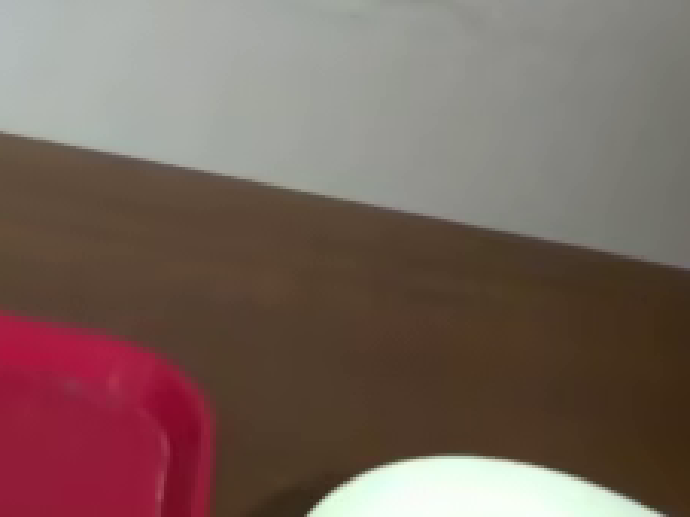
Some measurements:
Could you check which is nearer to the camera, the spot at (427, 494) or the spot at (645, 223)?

the spot at (427, 494)

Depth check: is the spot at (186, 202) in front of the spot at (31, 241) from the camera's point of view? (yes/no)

no

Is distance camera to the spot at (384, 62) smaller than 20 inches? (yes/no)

no

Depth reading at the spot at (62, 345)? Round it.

16 inches

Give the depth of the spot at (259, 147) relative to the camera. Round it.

25 inches

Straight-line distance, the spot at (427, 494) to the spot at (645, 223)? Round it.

15 inches

